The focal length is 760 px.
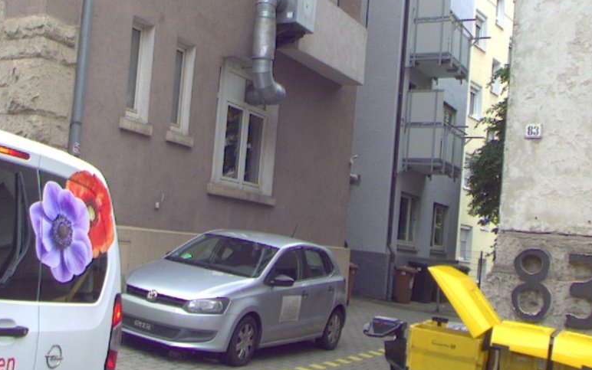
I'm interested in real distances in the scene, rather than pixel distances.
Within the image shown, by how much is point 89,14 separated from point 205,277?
327cm

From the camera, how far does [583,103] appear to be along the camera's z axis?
5.78 meters

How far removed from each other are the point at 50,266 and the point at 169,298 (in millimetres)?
4965

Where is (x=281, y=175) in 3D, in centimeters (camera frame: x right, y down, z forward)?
(-29, -16, 1347)

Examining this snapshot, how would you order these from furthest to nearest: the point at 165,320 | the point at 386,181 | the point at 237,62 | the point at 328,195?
the point at 386,181, the point at 328,195, the point at 237,62, the point at 165,320

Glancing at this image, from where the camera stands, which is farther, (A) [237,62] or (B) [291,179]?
(B) [291,179]

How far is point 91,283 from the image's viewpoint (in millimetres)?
3573

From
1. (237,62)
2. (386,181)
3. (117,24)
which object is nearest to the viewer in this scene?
(117,24)

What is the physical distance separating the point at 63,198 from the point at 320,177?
465 inches

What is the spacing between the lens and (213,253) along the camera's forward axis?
10294mm

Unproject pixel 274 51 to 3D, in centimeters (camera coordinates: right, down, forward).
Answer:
(-36, -203, 1206)

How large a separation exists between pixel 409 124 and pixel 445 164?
4.53 ft

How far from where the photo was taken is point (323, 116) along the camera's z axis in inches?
590

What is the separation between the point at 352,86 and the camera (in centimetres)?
1575

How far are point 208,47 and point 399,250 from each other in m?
11.0

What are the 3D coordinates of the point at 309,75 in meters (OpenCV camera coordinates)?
(0.21, -1.98, 14.39)

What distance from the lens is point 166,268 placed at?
343 inches

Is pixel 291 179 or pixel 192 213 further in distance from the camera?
pixel 291 179

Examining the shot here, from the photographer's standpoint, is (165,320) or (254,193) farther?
(254,193)

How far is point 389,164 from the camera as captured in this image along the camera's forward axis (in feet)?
65.6

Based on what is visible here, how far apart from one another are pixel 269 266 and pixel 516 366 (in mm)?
6073

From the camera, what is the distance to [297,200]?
14.2m

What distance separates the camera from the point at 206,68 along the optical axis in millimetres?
11216
